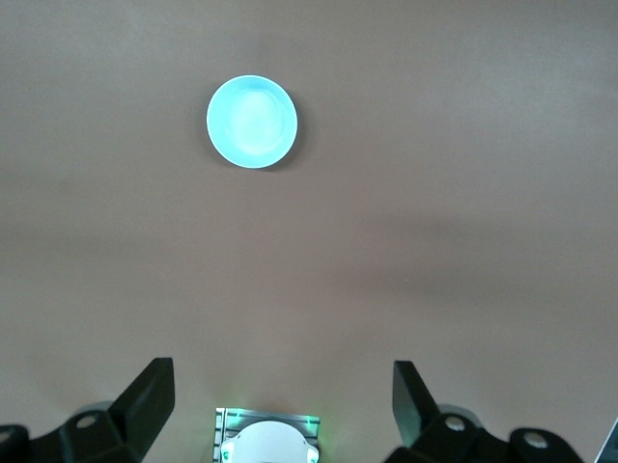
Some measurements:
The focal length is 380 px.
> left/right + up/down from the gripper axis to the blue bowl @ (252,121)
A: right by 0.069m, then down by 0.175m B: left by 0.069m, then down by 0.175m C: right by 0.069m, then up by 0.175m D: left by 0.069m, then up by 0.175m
D: left by 0.069m, then up by 0.175m
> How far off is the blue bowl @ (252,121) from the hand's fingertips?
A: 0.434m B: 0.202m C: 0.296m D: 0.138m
A: 0.434m
